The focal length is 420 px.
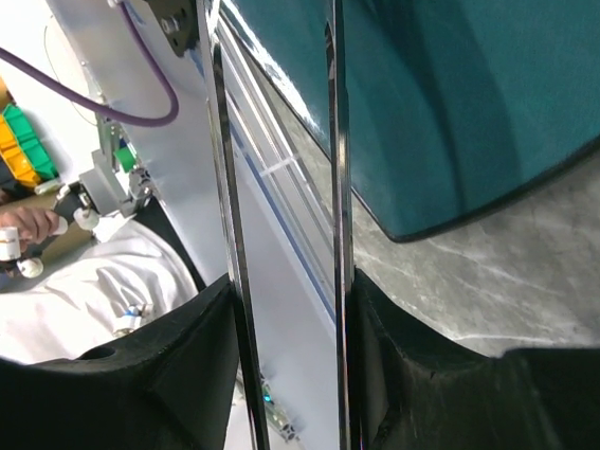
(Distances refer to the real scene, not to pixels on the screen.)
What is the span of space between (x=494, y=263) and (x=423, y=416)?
13.8 centimetres

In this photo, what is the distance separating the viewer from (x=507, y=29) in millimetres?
107

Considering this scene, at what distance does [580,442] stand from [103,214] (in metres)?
1.039

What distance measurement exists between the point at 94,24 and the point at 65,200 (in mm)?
524

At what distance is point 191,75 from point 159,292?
0.748 m

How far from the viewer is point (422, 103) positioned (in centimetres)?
14.2

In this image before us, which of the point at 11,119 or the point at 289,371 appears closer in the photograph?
the point at 289,371

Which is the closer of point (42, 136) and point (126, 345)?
point (126, 345)

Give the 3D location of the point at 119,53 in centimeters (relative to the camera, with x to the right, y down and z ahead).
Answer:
(-21.7, -20.6, 50.2)

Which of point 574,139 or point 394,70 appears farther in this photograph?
point 394,70

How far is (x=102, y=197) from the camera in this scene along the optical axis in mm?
942

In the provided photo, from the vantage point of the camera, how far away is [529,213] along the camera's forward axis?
147 millimetres

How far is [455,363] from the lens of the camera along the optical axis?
0.065m

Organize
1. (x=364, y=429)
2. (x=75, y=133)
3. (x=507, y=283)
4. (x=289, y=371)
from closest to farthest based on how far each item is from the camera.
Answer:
1. (x=364, y=429)
2. (x=507, y=283)
3. (x=289, y=371)
4. (x=75, y=133)

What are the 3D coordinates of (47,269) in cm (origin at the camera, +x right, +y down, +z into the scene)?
(-69.2, 12.2, 114.9)

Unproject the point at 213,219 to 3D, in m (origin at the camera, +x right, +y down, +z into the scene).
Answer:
(-0.106, -0.007, 0.514)

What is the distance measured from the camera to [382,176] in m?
0.172

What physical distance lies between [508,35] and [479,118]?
2.5 centimetres

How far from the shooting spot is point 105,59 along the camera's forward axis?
584 mm

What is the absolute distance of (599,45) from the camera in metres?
0.091

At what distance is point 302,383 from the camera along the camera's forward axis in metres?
0.552

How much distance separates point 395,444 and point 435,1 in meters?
0.119

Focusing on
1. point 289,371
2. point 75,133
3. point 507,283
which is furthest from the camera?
point 75,133
